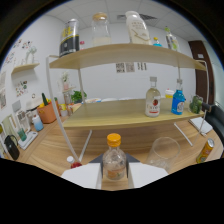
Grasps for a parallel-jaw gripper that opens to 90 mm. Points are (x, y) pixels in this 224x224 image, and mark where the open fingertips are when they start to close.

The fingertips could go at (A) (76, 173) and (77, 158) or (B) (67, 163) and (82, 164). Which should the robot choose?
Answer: B

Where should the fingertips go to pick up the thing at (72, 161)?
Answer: [[67, 162], [83, 169]]

